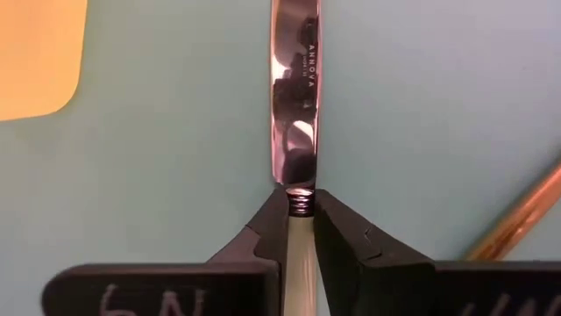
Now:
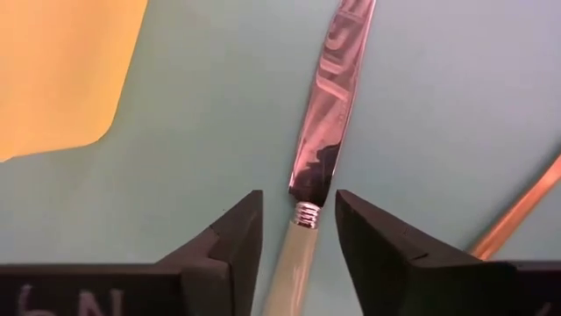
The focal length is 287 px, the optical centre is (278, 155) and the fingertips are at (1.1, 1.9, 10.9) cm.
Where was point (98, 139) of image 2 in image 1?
[61, 107]
